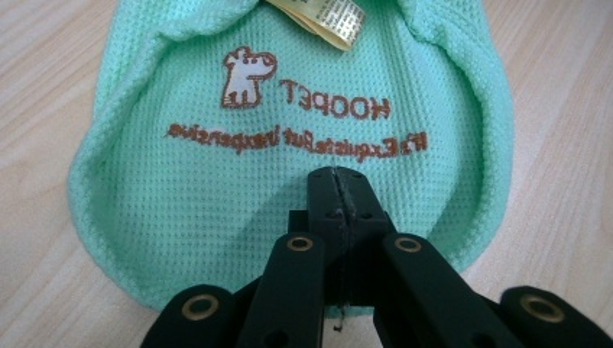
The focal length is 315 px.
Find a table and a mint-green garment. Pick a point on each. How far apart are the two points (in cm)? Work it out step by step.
Table: at (44, 87), depth ≈ 11.7 cm
Mint-green garment: at (289, 153), depth ≈ 10.6 cm
Difference across the image ≈ 9.6 cm
Depth difference = 11.7 - 10.6 = 1.1 cm
Distance = √(difference across the image² + depth difference²) = √(9.6² + 1.1²) = 9.7 cm
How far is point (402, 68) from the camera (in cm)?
12.8
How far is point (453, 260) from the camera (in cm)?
10.8
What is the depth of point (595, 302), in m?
0.114
